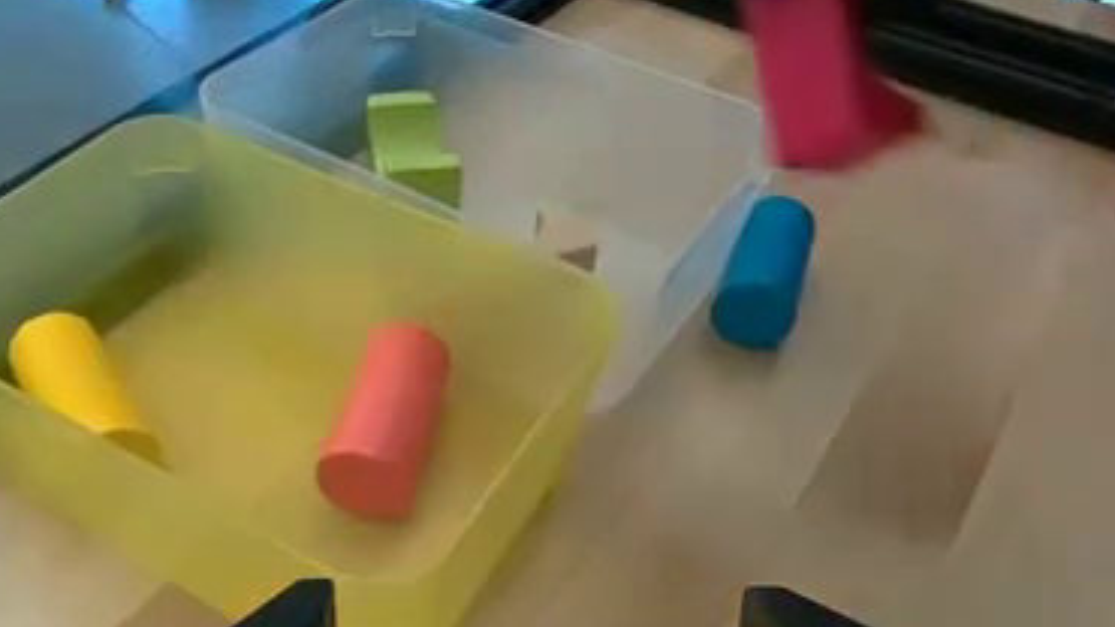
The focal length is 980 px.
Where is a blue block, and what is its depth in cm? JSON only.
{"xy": [760, 287], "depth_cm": 34.9}
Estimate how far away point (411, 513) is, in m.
0.310
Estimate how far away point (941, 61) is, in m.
0.496
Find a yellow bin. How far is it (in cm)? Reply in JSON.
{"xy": [230, 257], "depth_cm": 36.0}
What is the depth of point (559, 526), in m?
0.308
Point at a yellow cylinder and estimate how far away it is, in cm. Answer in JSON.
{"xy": [58, 357], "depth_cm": 30.5}
